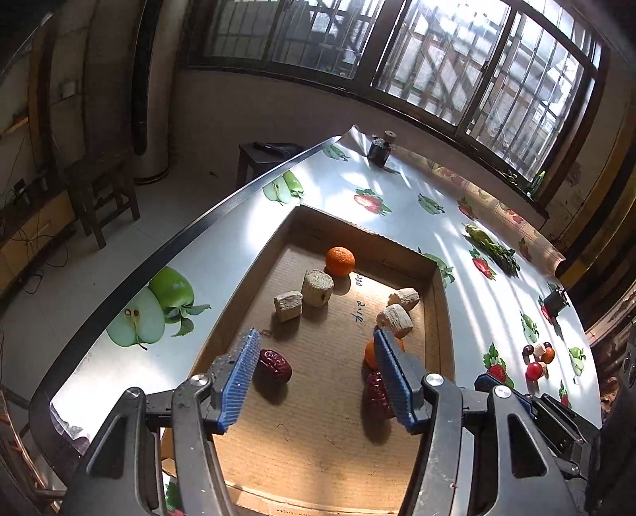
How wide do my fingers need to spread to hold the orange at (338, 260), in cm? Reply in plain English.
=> Around 3.3 centimeters across.
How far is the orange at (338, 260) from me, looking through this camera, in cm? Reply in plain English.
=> 26.6 centimeters.
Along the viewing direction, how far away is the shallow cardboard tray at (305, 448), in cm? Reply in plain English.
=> That's 15.0 centimeters.
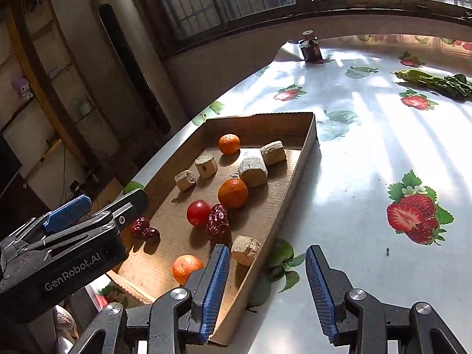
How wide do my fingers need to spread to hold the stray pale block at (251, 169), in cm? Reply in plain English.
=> Around 3.3 centimeters across.
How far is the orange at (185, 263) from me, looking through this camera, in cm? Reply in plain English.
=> 19.8 centimeters.
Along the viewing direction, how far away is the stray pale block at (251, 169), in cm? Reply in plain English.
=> That's 26.1 centimeters.
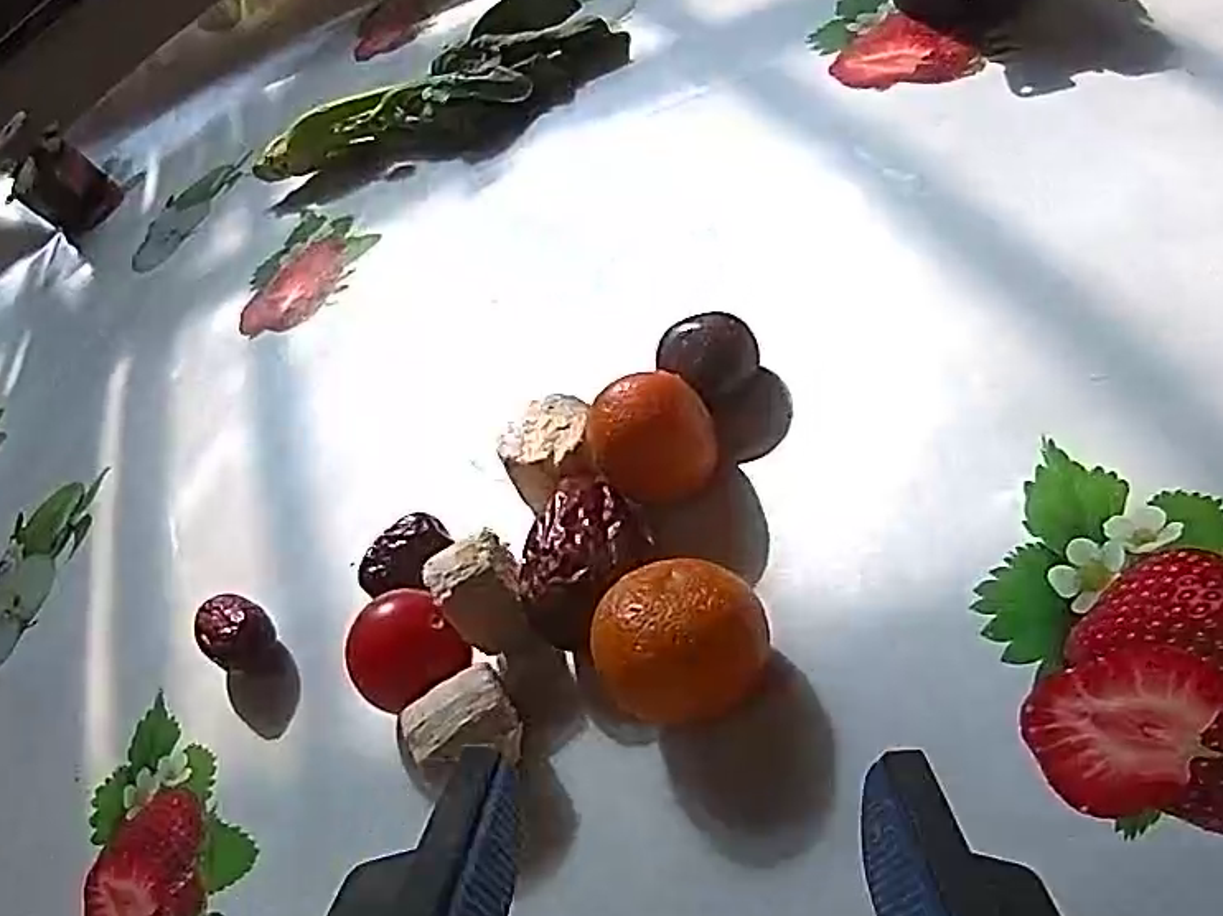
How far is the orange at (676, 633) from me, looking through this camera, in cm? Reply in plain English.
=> 19.4 centimeters.
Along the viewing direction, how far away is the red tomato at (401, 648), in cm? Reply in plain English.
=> That's 22.6 centimeters.
